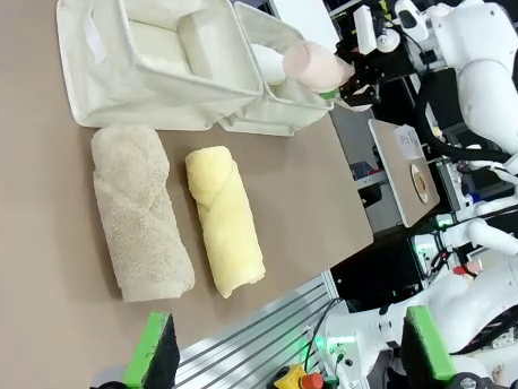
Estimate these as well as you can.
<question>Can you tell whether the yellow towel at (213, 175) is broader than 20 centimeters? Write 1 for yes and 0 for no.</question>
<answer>0</answer>
